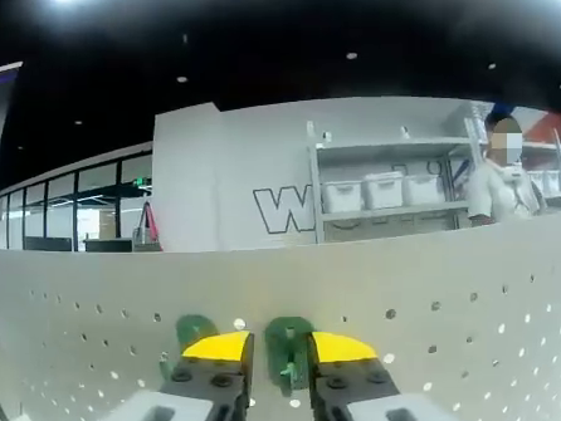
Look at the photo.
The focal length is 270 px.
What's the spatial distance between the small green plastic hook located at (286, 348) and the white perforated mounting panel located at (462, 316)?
About 0.10 m.

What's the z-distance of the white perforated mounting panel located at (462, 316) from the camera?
About 0.11 m.

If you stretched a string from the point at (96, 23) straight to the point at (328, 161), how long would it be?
About 2.39 m.

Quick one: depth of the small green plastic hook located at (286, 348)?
About 0.12 m.

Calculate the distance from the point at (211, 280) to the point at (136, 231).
About 2.72 m.

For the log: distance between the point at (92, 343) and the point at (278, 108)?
About 2.91 m.

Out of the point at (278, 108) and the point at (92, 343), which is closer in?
The point at (92, 343).

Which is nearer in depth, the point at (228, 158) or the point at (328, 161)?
The point at (328, 161).

